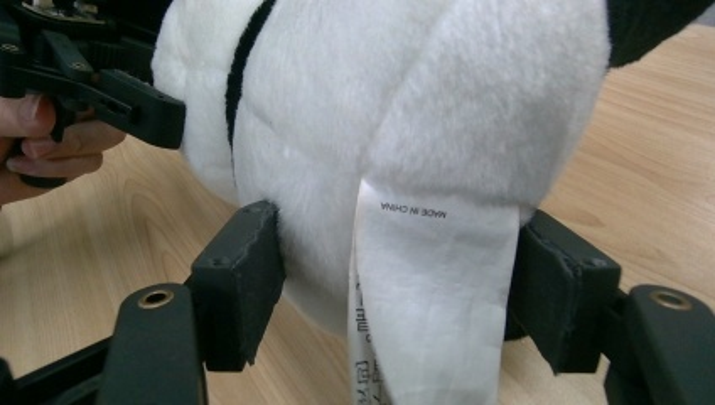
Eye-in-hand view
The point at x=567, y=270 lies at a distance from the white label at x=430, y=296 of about 0.026 m.
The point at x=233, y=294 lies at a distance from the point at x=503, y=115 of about 0.059 m.
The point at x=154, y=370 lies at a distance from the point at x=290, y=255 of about 0.049 m.
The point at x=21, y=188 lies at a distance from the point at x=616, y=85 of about 0.442 m.
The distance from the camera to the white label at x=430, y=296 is 0.075 m.
